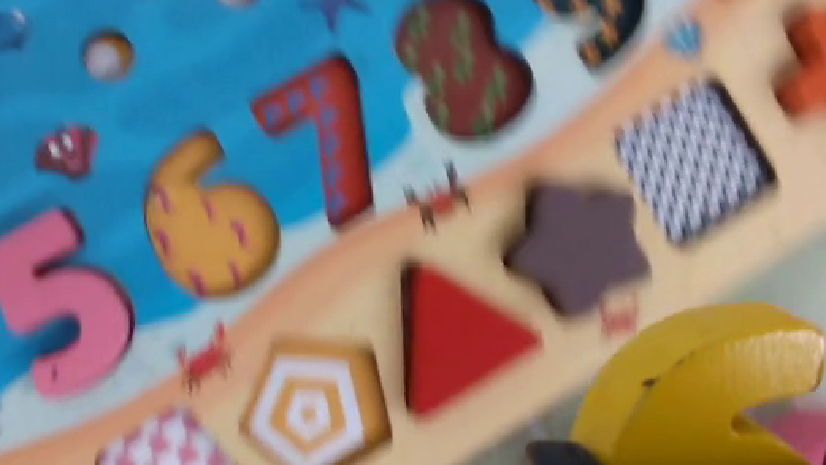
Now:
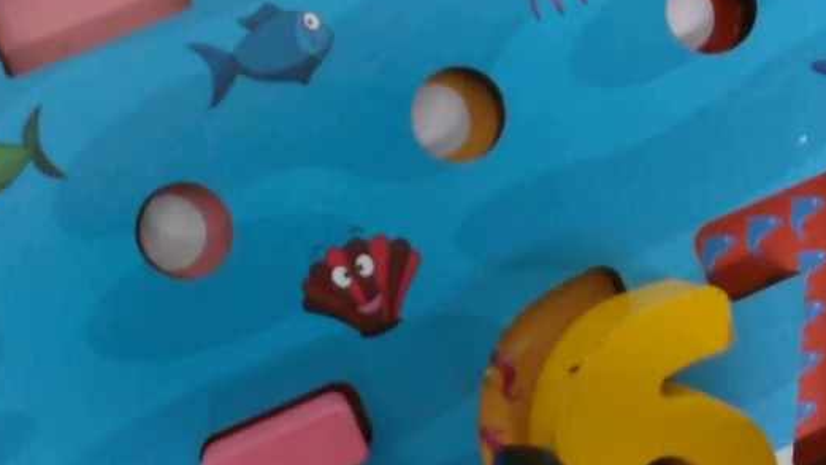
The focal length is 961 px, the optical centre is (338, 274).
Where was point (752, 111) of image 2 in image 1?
[271, 32]
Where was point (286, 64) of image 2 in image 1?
[7, 39]
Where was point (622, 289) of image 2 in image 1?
[216, 139]
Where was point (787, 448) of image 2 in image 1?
[324, 213]
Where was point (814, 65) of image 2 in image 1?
[299, 3]
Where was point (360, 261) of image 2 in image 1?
[64, 139]
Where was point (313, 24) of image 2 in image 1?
[18, 16]
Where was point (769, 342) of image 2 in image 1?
[303, 155]
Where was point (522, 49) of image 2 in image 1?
[137, 15]
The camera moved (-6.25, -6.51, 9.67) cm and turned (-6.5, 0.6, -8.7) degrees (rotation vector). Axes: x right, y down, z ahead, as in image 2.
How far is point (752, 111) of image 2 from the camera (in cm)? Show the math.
Match in image 1: (271, 32)
Lens distortion: small
Corrected for the turn = (271, 32) rotated by (6.5, -0.6, 8.7) degrees = (306, -96)
Shift in x = 306 - 752 = -446 px
Pixels from centre = 306 - 338 = -32 px
Depth = (focal length * move right - pixels from centre * move ahead) / shift = (961 * (-6.25) - (-32) * 9.67) / (-446) = (-6006.25 - (-309.44)) / (-446) = -5696.81 / (-446) = 12.8 cm
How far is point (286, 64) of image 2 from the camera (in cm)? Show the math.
Match in image 1: (7, 39)
Lens distortion: small
Corrected for the turn = (7, 39) rotated by (6.5, -0.6, 8.7) degrees = (32, -132)
Shift in x = 32 - 286 = -254 px
Pixels from centre = 32 - 338 = -306 px
Depth = (focal length * move right - pixels from centre * move ahead) / shift = (961 * (-6.25) - (-306) * 9.67) / (-254) = (-6006.25 - (-2959.02)) / (-254) = -3047.23 / (-254) = 12.0 cm
